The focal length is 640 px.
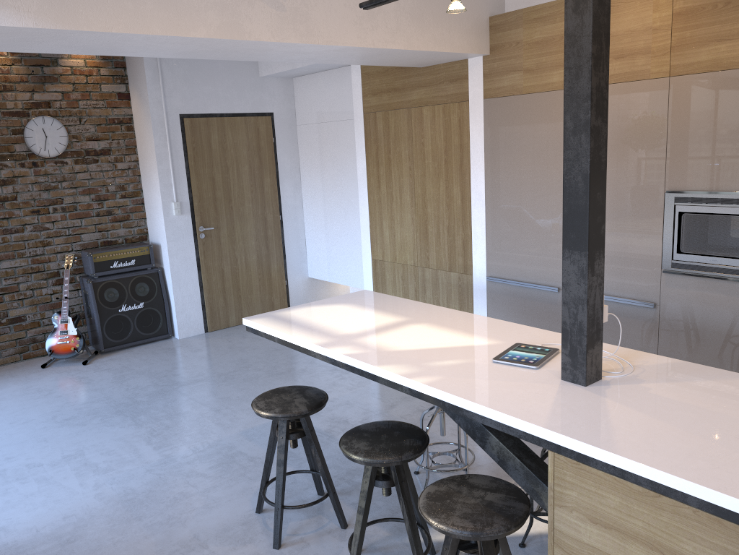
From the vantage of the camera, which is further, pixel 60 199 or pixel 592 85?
pixel 60 199

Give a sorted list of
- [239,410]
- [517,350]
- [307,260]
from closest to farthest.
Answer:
[517,350] → [239,410] → [307,260]

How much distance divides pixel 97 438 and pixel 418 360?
2623 millimetres

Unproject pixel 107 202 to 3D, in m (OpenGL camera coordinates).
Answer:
(-2.50, 0.81, -6.12)

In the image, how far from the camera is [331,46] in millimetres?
3290

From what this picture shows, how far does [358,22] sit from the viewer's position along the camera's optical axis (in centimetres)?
333

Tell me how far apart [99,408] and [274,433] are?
2216 mm

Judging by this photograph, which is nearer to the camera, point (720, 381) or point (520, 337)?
point (720, 381)

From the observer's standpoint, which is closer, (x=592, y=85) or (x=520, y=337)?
(x=592, y=85)

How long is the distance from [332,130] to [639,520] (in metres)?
5.19

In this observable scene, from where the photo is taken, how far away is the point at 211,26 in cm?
285

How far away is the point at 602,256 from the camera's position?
2.13 meters

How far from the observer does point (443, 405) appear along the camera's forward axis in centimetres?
223

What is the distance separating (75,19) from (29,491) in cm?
249

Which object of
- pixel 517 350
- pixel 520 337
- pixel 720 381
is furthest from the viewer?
pixel 520 337

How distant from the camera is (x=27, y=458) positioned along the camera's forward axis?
3.91 metres

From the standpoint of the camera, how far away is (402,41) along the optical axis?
11.6ft

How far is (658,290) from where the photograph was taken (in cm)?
339

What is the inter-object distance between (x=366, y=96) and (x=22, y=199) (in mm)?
3211

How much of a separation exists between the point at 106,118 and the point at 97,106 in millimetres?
127

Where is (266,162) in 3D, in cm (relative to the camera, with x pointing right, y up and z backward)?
(-106, 128, -659)

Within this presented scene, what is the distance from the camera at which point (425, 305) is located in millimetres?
3381

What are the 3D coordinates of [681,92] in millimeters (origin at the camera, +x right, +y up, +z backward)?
(1520, 949, -3116)
